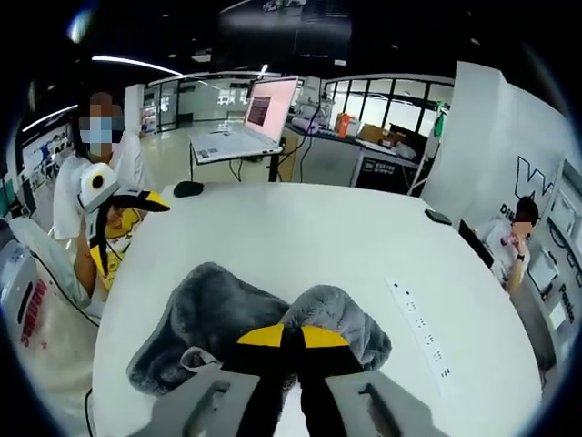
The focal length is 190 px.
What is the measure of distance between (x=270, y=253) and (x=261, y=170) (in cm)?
256.8

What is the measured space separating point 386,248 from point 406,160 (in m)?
2.130

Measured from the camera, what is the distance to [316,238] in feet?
1.489

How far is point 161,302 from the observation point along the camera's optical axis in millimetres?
252

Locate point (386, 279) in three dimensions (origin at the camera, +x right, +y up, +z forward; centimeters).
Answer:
(20.8, -9.8, 37.7)

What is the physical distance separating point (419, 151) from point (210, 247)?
277.3cm

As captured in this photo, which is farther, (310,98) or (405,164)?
(310,98)

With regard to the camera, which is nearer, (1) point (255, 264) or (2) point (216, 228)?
(1) point (255, 264)

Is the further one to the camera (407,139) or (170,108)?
(170,108)

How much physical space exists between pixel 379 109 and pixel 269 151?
441.2 centimetres

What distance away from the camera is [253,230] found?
1.440ft

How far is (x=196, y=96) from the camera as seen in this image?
4.138 meters

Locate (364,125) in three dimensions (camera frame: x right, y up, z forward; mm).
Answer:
(1048, 1592, 2324)

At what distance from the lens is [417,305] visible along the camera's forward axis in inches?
12.83

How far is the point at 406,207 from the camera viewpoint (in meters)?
0.713

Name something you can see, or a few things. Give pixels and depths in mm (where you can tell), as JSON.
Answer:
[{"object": "black mouse", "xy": [188, 188], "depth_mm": 516}, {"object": "white power strip", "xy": [418, 319], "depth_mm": 298}, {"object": "table", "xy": [318, 232], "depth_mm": 473}, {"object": "towel", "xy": [214, 314]}]

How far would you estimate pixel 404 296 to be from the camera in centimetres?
34.3

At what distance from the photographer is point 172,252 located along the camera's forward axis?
1.118 ft
